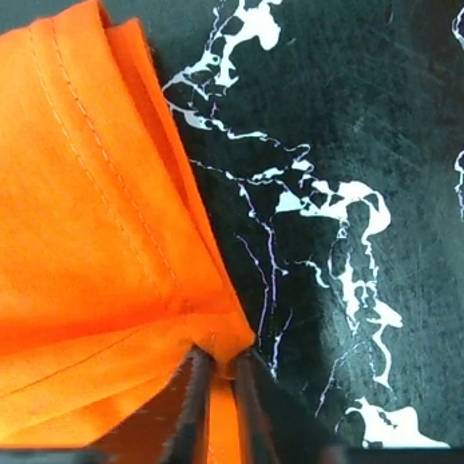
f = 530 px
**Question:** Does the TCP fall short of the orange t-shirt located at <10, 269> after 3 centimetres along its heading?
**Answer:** no

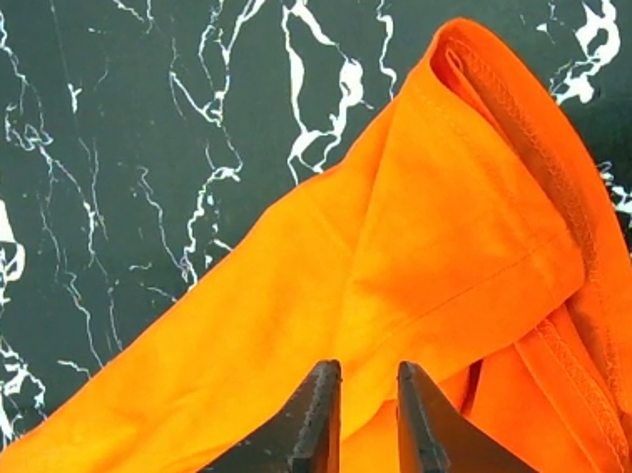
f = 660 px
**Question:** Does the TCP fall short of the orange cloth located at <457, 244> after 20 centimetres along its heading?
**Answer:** no

